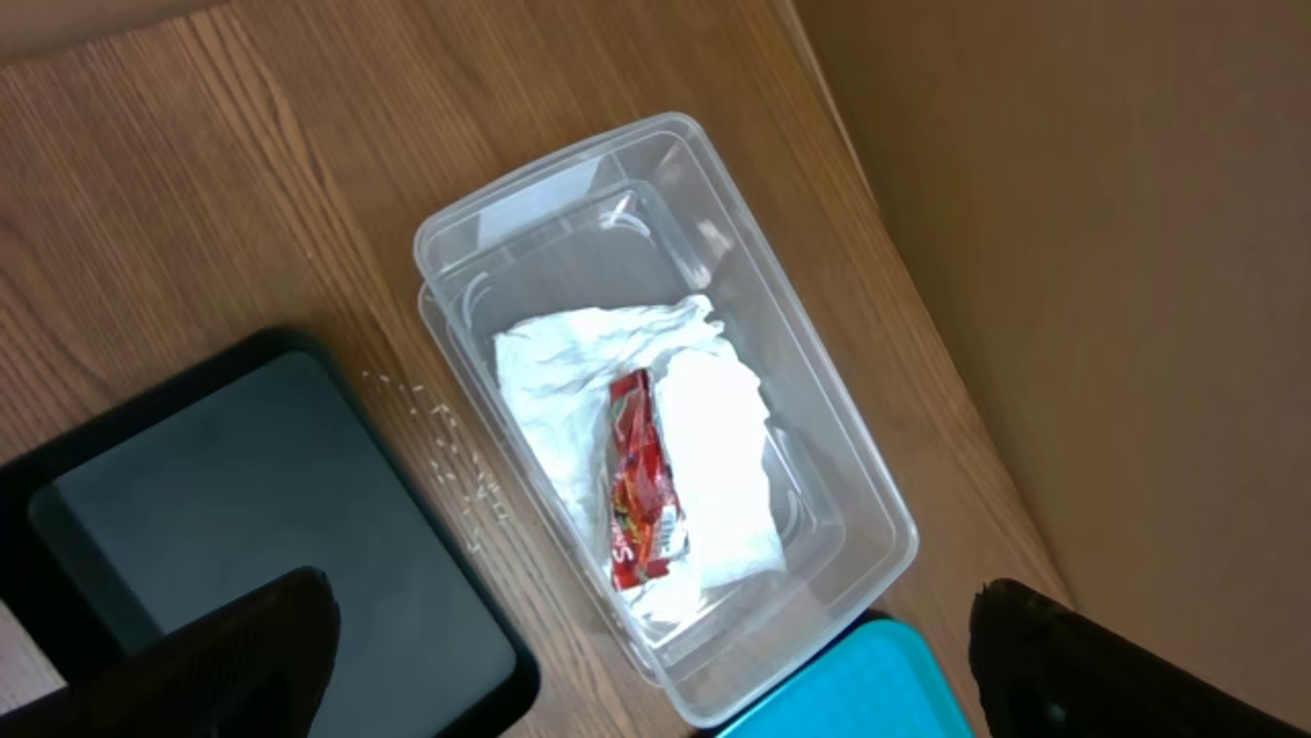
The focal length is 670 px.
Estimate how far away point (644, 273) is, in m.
0.48
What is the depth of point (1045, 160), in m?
0.43
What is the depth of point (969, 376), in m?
0.57
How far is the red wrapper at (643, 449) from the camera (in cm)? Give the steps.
Actual span ≈ 13.0 cm
Endpoints: (640, 372), (650, 578)
Span in pixels = √((650 − 640)² + (578 − 372)²) = 206 px
Distance from the camera = focal length × actual span / span in pixels = 670 × 13.0 / 206 = 42.3 cm
